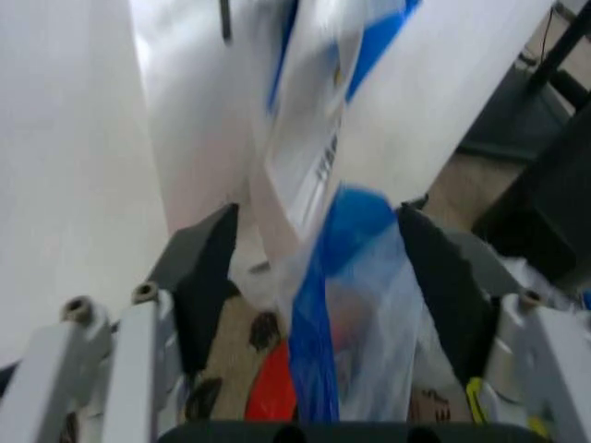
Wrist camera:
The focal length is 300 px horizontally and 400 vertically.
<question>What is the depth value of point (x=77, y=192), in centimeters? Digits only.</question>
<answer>28.4</answer>
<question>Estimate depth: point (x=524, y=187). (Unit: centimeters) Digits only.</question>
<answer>69.5</answer>
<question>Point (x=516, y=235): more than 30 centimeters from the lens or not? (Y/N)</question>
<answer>Y.</answer>
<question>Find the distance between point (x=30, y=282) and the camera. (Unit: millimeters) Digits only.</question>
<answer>324</answer>
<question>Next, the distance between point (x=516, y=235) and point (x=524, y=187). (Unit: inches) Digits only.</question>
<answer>3.4</answer>
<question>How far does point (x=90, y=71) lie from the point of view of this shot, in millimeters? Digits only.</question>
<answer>226</answer>
